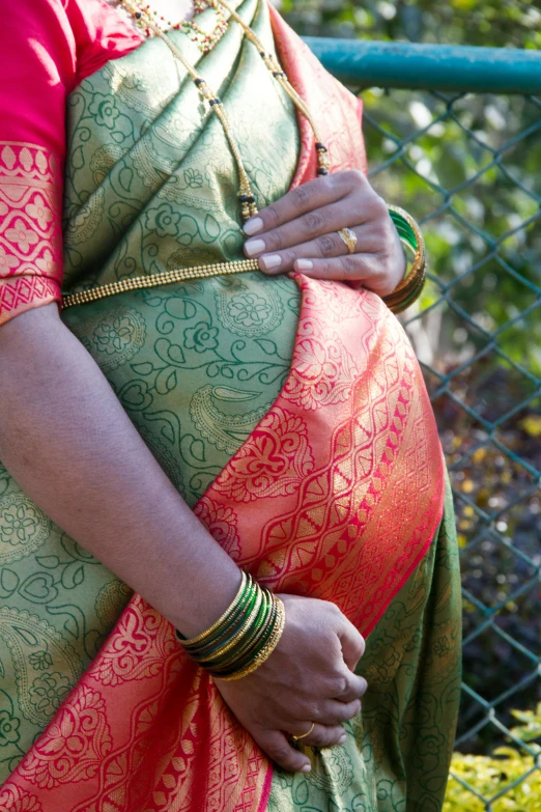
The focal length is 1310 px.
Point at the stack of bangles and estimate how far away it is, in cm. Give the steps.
Position in the image: (239, 634)
Opposite edges: (206, 669), (276, 596)
Size in the image = sqrt((276 - 206)^2 + (669 - 596)^2) = 101 px
Real size ≈ 6.8 cm
Distance from the camera = focal length * real size / size in the image = 1310 * 6.8 / 101 = 88.2 cm
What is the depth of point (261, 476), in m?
0.911
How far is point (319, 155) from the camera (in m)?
1.031
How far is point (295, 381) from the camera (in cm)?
91.6
